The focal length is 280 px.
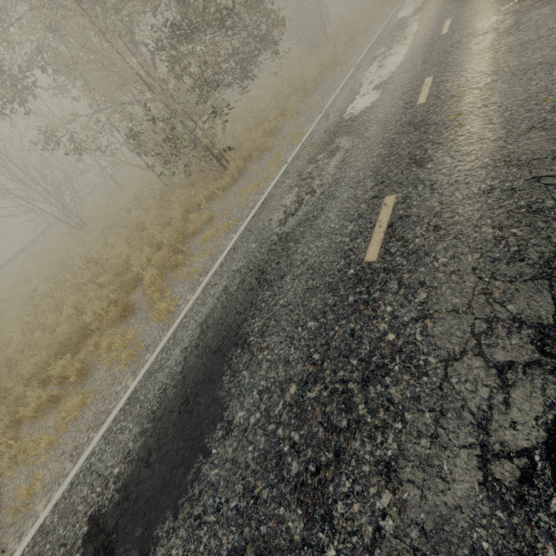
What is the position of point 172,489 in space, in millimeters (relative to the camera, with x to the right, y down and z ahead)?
(-1189, 2382, 3131)

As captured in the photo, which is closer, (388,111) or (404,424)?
(404,424)

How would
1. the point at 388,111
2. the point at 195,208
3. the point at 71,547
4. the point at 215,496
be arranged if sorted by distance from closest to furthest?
1. the point at 215,496
2. the point at 71,547
3. the point at 388,111
4. the point at 195,208

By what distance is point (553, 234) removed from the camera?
296 centimetres

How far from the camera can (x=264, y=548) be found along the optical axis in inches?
92.6

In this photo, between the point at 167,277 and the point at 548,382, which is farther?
the point at 167,277

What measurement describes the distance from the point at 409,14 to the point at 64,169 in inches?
851

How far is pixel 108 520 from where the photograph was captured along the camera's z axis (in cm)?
330

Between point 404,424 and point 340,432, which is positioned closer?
point 404,424

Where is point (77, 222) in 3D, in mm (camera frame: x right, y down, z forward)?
(-13956, -3845, 19375)

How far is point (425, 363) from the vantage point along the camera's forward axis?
271cm

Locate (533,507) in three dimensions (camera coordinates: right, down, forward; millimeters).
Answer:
(1679, 1508, 1824)

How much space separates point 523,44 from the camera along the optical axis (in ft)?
19.7

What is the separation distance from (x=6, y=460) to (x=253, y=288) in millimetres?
5749

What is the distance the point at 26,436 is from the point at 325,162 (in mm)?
8895

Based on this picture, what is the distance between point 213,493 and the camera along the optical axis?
287 cm

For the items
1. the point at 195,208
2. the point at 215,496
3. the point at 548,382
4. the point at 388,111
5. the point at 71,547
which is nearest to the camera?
the point at 548,382

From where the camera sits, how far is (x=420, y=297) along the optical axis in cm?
320

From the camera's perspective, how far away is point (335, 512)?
89.8 inches

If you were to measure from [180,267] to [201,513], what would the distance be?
5.81 metres

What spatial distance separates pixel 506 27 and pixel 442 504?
10402 mm

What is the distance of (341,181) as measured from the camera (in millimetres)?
5871

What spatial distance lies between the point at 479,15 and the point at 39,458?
15832mm
